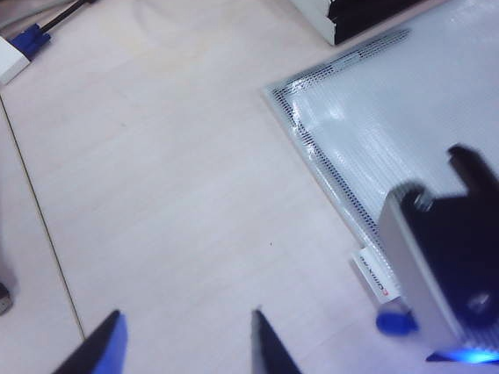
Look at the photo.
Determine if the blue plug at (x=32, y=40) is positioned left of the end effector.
yep
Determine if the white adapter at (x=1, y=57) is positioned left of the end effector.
yep
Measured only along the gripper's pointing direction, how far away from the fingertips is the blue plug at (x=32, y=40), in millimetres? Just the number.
388
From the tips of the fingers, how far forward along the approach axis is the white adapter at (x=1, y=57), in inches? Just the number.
14.6
